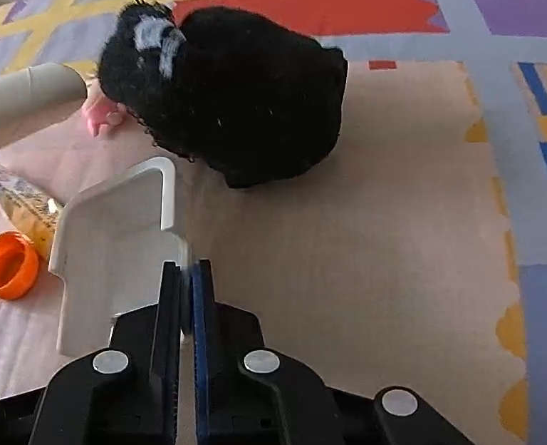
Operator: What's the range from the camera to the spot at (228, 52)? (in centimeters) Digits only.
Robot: 13.5
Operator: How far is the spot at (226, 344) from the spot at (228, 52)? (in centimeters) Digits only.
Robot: 9.2
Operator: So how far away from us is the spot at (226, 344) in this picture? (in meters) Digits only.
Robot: 0.092
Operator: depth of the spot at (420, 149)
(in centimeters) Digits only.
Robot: 18.1
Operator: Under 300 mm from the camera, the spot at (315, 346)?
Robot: yes
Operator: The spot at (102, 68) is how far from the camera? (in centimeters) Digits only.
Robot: 14.4
